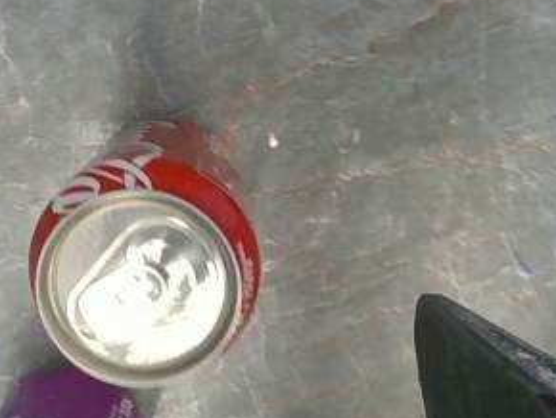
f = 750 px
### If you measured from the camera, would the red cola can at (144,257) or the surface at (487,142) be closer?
red cola can at (144,257)

